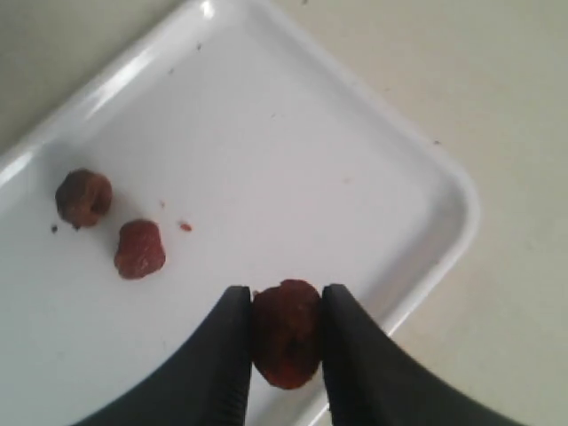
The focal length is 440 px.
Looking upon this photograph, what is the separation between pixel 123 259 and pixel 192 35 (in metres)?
0.129

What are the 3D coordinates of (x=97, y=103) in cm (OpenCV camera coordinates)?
(-10.2, -5.1, 24.2)

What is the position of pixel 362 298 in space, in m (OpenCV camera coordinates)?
(0.039, 0.050, 0.215)

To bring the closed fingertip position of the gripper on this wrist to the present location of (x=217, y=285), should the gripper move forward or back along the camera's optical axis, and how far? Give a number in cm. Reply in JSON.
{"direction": "forward", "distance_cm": 9.7}

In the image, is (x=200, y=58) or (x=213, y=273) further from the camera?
(x=200, y=58)

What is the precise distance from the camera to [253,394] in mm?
205

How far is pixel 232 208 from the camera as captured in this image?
0.227 meters

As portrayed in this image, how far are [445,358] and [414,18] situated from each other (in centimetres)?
18.6

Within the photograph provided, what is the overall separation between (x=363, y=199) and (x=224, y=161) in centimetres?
7.6

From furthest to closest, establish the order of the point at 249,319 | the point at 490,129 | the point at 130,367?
the point at 490,129 > the point at 130,367 > the point at 249,319

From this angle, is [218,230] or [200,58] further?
[200,58]

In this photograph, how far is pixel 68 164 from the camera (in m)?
0.230

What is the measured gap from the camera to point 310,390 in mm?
204

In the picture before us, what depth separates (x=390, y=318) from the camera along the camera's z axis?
21.1 cm

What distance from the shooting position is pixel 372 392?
0.227 ft

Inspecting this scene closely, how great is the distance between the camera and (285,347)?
10.4 centimetres

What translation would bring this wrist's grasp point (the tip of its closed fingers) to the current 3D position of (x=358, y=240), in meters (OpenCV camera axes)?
(0.037, -0.011, 0.102)

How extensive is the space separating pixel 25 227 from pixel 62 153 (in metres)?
0.042

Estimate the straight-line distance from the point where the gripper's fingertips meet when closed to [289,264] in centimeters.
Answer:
9.9

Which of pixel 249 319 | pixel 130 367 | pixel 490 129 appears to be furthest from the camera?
pixel 490 129

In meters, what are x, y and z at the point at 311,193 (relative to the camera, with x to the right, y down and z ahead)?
(0.015, -0.001, 0.228)

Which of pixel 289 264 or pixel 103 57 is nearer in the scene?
pixel 289 264

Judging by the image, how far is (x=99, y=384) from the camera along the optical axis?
20.7 centimetres

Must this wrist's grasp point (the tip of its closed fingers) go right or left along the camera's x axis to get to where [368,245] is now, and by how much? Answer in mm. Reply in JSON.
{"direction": "right", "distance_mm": 42}

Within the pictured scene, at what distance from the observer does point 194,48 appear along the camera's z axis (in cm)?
24.9

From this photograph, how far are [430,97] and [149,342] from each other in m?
0.194
